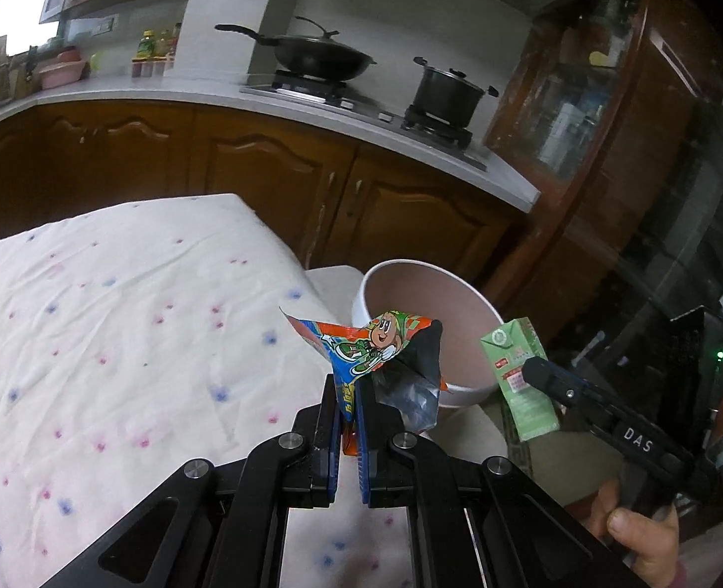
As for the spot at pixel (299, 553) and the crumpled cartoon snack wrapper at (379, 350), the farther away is the spot at pixel (299, 553).
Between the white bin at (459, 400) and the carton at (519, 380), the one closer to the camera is the carton.
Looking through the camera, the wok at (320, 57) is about 69 cm away.
